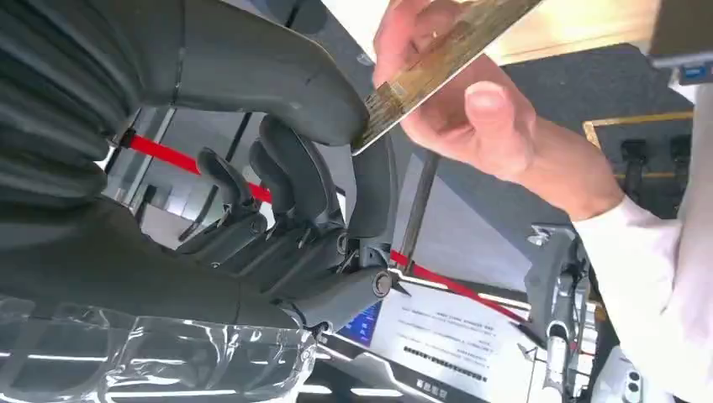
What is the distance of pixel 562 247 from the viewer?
343.8cm

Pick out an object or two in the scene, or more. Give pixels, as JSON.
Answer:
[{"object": "card", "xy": [446, 55]}]

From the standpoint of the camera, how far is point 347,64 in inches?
74.69

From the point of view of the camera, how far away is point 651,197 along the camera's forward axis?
2.325 m

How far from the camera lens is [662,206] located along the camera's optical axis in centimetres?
237.1

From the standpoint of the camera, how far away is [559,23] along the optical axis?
1.426ft

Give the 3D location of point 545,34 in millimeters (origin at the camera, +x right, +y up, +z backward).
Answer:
(238, 215, -457)

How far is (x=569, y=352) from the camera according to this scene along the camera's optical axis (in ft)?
5.819

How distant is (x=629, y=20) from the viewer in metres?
0.406

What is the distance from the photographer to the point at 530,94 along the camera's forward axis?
176.9 cm
